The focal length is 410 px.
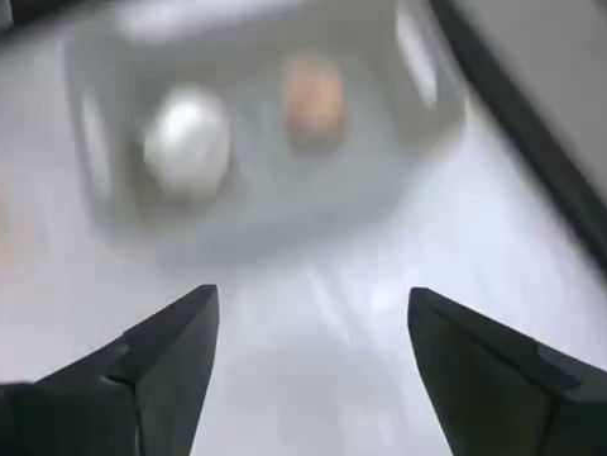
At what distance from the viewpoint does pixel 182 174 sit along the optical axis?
0.839 feet

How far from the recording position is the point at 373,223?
0.878 feet

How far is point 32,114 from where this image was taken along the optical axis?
294 millimetres

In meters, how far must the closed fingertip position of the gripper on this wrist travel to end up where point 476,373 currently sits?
0.043

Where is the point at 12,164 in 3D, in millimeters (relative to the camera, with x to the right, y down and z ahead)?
(-213, -47, 284)

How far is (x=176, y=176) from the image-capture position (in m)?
0.257

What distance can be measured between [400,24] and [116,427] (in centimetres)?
27.4

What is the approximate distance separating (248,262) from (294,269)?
0.030 m

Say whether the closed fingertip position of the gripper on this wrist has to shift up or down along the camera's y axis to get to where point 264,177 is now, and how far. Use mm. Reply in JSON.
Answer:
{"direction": "up", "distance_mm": 53}

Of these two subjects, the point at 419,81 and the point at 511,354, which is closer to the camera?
the point at 511,354

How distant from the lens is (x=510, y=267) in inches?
10.18

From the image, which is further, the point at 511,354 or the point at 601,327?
the point at 601,327

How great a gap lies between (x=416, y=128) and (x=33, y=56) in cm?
29.7

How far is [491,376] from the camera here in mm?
74

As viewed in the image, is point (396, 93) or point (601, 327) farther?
point (396, 93)

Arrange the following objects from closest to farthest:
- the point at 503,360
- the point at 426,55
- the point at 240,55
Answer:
1. the point at 503,360
2. the point at 426,55
3. the point at 240,55

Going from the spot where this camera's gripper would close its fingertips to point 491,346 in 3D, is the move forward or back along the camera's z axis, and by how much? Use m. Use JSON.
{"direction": "back", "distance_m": 0.035}

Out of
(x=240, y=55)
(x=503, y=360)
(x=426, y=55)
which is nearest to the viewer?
(x=503, y=360)

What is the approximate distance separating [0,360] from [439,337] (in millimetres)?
281

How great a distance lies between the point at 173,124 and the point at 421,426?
0.224m

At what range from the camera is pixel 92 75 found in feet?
0.989

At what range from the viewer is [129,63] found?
288 mm

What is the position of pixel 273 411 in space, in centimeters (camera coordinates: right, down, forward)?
(-1.8, 10.8, 24.0)

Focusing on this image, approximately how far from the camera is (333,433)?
0.775 ft

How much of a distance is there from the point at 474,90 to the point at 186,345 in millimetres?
282

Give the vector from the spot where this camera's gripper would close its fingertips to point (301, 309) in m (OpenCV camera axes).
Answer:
(-0.005, 0.031, 0.145)

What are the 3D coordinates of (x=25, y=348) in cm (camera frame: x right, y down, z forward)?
(-17.9, 7.8, 25.0)
